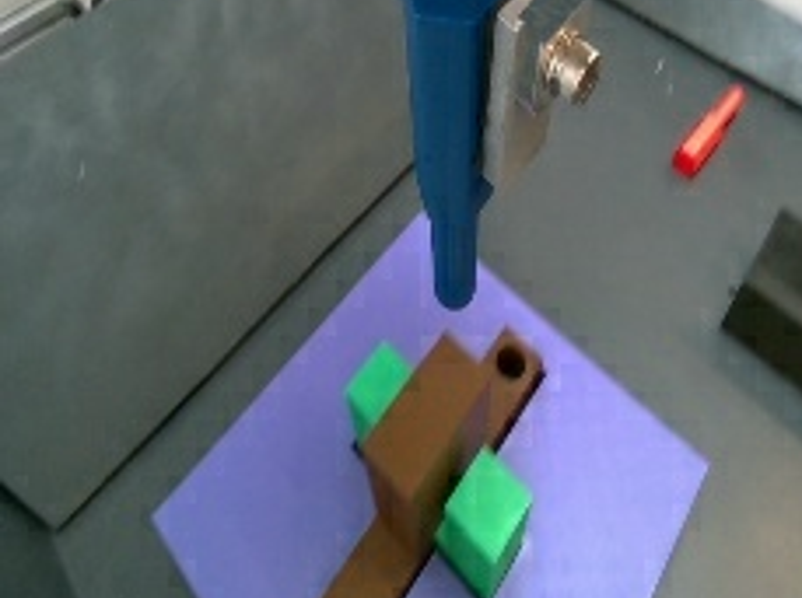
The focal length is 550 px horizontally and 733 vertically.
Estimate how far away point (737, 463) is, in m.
0.373
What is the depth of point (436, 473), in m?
0.252
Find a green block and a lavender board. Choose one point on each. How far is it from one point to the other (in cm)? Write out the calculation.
Green block: pixel (485, 522), depth ≈ 25.5 cm
Lavender board: pixel (260, 529), depth ≈ 30.8 cm
Gap in the image plane ≈ 12.4 cm
Depth gap = 30.8 - 25.5 = 5.3 cm
Total distance = √(gap in the image plane² + depth gap²) = √(12.4² + 5.3²) = 13.5 cm
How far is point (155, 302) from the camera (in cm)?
39.4
